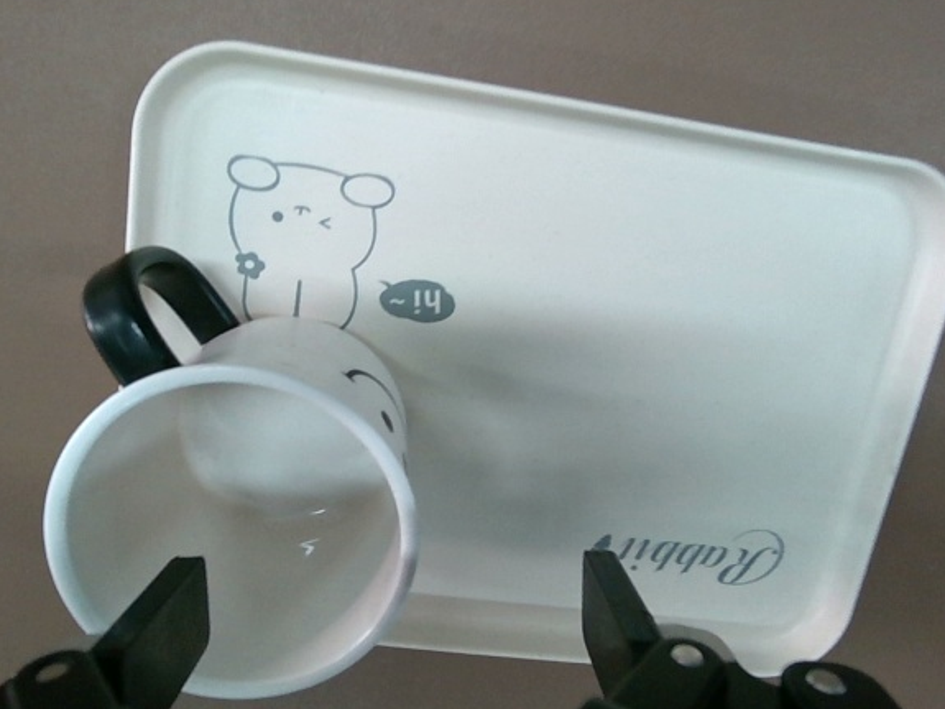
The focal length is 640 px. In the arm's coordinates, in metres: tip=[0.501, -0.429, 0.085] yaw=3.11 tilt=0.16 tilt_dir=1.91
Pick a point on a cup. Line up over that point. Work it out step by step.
Cup: pixel (253, 456)
Spot straight below the gripper: (399, 560)
Gap right in the picture ≈ -0.057 m
Gap up in the picture ≈ -0.005 m (measured parallel to the ground, though from here the point appears above the landing spot)
Picture right, in the arm's axes = (cos(yaw), sin(yaw)) = (cos(3.11), sin(3.11)) = (-1.000, 0.032)
Picture up, in the arm's axes = (-sin(yaw), cos(yaw)) = (-0.032, -1.000)
Move = gap right × picture right + gap up × picture up = -0.057 × (-1.000, 0.032) + (-0.005) × (-0.032, -1.000) = (0.057, 0.003) m
Goal = tip + move = (0.501, -0.429) + (0.057, 0.003) = (0.558, -0.426) m
Distance to move = √(0.057² + 0.003²) = 0.057 m
Lined up to begin with (within 0.02 m)? 0.057 ≥ 0.02, so no
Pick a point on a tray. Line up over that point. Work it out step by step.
Tray: pixel (654, 329)
Spot straight below the gripper: (399, 560)
Gap right in the picture ≈ 0.101 m
Gap up in the picture ≈ 0.039 m
Picture right, in the arm's axes = (cos(yaw), sin(yaw)) = (cos(3.11), sin(3.11)) = (-1.000, 0.032)
Picture up, in the arm's axes = (-sin(yaw), cos(yaw)) = (-0.032, -1.000)
Move = gap right × picture right + gap up × picture up = 0.101 × (-1.000, 0.032) + 0.039 × (-0.032, -1.000) = (-0.102, -0.036) m
Goal = tip + move = (0.501, -0.429) + (-0.102, -0.036) = (0.399, -0.465) m
Distance to move = √((-0.102)² + (-0.036)²) = 0.108 m
Lined up to begin with (within 0.02 m)? 0.108 ≥ 0.02, so no
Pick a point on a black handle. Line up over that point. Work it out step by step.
Black handle: pixel (122, 328)
Spot straight below the gripper: (399, 560)
Gap right in the picture ≈ -0.069 m
Gap up in the picture ≈ 0.063 m
Picture right, in the arm's axes = (cos(yaw), sin(yaw)) = (cos(3.11), sin(3.11)) = (-1.000, 0.032)
Picture up, in the arm's axes = (-sin(yaw), cos(yaw)) = (-0.032, -1.000)
Move = gap right × picture right + gap up × picture up = -0.069 × (-1.000, 0.032) + 0.063 × (-0.032, -1.000) = (0.067, -0.065) m
Goal = tip + move = (0.501, -0.429) + (0.067, -0.065) = (0.568, -0.494) m
Distance to move = √(0.067² + (-0.065)²) = 0.093 m
Lined up to begin with (within 0.02 m)? 0.093 ≥ 0.02, so no
